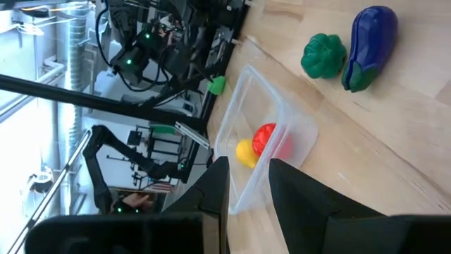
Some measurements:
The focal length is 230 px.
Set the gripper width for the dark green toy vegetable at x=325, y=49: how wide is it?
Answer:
1.6 inches
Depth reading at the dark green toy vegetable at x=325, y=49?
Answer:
9.5 inches
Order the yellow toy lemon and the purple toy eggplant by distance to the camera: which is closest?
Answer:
the purple toy eggplant
